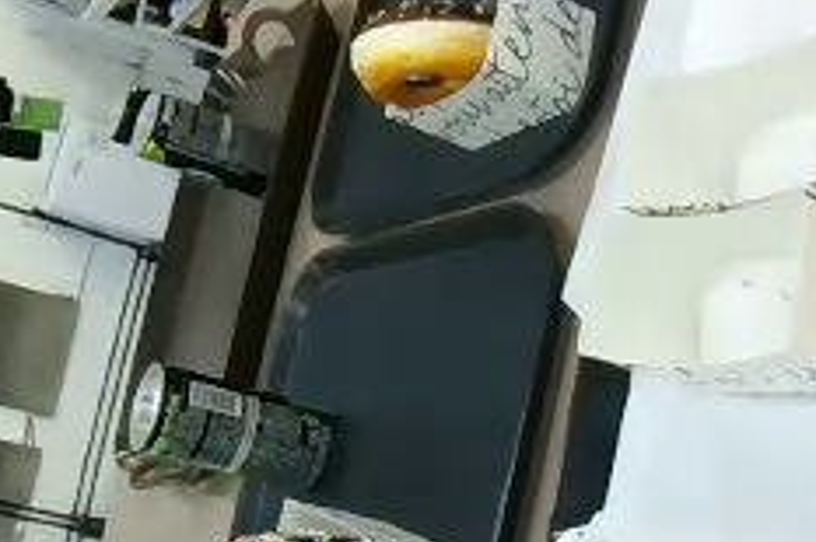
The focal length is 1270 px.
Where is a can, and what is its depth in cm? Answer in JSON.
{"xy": [190, 421], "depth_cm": 69.4}
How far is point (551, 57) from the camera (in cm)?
57.3
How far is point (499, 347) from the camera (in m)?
0.60
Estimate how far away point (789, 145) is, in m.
0.38
